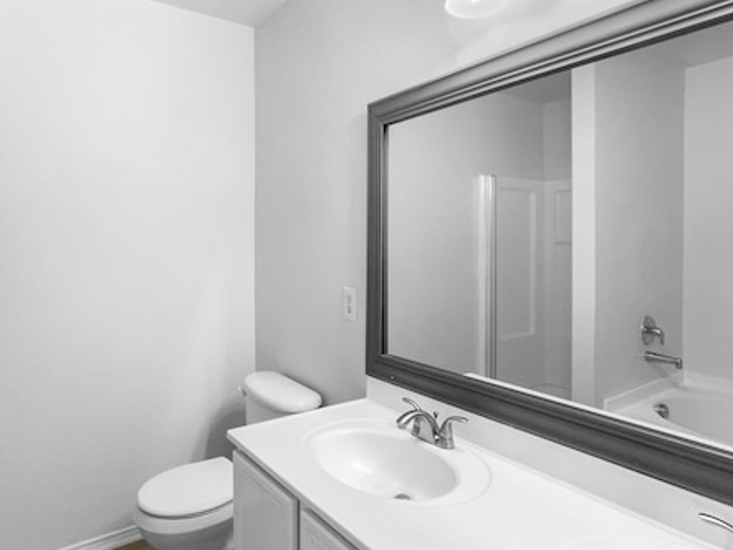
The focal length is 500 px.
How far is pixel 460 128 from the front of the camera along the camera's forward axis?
1.45 metres

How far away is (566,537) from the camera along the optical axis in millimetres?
994

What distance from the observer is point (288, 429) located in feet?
4.88

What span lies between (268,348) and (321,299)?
22.1 inches

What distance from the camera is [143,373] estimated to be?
88.5 inches

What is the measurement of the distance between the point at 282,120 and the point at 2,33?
44.7 inches

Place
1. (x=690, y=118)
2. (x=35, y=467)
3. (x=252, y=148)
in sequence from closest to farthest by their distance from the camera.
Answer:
(x=690, y=118) → (x=35, y=467) → (x=252, y=148)

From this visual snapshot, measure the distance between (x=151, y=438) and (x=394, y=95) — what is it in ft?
6.08

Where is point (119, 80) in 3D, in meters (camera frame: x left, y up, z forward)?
(1.09, 0.86, 2.06)

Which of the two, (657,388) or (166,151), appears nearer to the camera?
(657,388)

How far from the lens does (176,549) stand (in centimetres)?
182

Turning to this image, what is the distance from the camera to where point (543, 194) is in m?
1.24

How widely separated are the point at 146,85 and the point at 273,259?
982 mm

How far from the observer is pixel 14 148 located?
1.85m

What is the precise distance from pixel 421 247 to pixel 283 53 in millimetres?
1232

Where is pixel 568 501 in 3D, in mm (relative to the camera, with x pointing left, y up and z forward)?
(-425, -473, 1126)

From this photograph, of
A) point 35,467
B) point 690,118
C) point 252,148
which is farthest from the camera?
point 252,148

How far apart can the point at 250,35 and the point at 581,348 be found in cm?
215

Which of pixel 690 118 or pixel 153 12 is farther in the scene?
pixel 153 12

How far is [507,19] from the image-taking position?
1258 millimetres

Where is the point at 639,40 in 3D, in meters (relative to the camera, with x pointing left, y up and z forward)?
(-0.56, 0.48, 1.00)

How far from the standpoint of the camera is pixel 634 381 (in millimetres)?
1102
